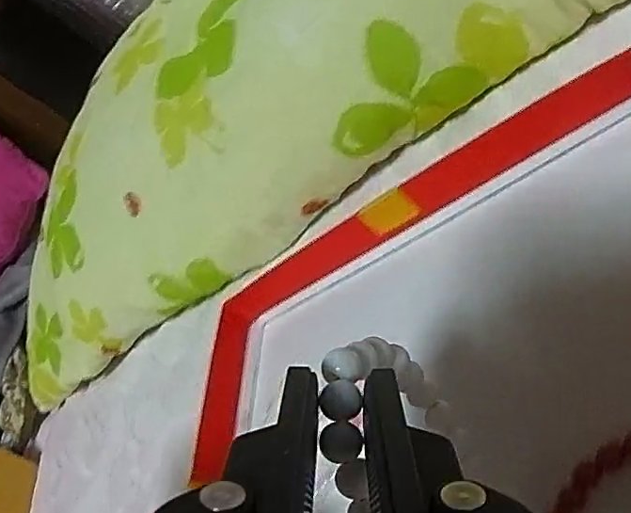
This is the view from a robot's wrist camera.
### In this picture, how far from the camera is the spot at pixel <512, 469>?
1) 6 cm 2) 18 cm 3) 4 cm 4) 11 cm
2

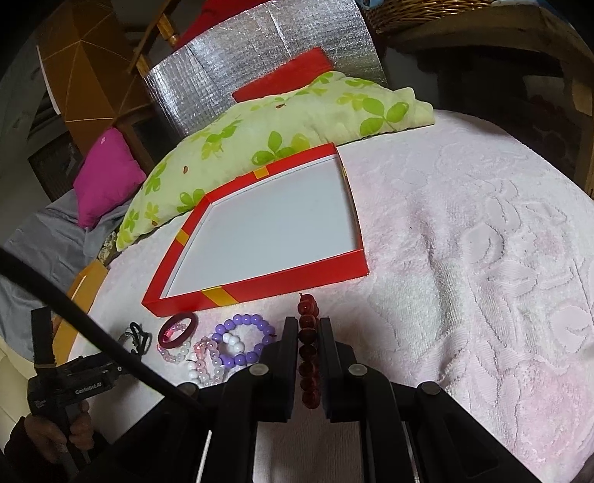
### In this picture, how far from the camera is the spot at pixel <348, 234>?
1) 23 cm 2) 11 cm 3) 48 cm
1

